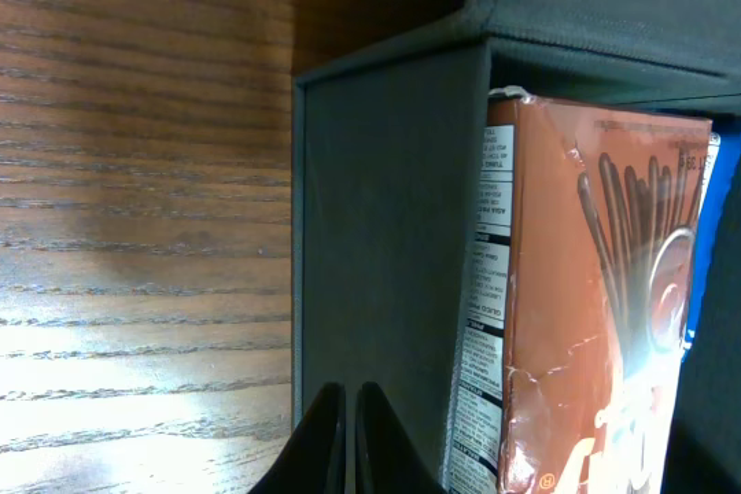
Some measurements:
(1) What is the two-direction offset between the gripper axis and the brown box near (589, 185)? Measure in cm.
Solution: right by 4.5 centimeters; up by 4.6 centimeters
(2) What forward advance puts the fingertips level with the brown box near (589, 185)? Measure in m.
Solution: 0.008 meters
